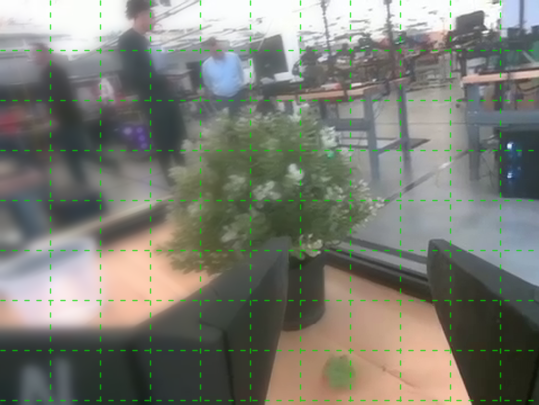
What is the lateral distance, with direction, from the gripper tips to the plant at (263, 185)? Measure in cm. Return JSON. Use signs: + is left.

{"left_cm": 6.0}

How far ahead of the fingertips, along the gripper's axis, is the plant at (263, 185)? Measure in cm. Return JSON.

{"estimate_cm": 18.9}

